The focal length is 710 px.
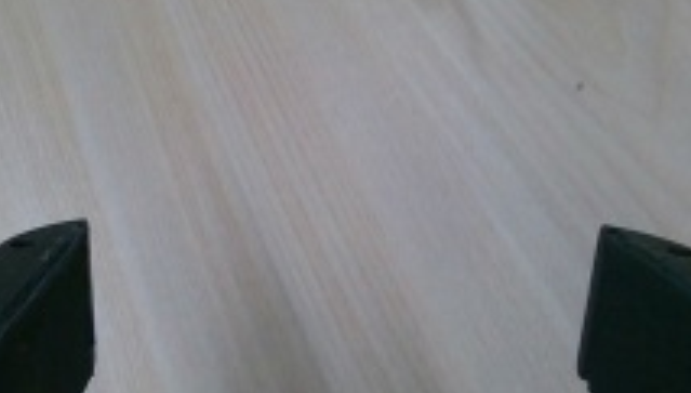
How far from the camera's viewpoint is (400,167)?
0.556ft

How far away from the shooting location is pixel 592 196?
0.545ft

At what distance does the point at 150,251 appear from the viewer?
0.160 metres

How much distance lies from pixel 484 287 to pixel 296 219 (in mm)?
44

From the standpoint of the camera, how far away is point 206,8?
0.191m

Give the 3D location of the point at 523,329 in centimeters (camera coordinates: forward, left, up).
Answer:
(15.3, -3.7, -2.8)

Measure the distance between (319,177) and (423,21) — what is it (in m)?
0.052

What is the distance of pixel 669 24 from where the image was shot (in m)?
0.187

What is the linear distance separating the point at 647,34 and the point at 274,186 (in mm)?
101

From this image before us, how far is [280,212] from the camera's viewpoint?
16.5 centimetres

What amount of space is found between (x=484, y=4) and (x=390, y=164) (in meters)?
0.053

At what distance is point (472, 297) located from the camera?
0.511 feet

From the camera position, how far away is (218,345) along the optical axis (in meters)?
0.151

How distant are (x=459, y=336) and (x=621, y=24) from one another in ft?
0.304

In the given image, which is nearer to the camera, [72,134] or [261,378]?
[261,378]

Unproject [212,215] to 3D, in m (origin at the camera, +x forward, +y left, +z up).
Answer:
(0.164, 0.032, -0.005)

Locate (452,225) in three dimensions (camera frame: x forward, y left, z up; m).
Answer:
(0.163, -0.024, -0.007)

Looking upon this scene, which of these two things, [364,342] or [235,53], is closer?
[364,342]

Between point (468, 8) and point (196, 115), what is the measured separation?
0.076 meters

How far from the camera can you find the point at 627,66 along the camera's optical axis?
18.1cm

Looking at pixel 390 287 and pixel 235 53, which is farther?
pixel 235 53
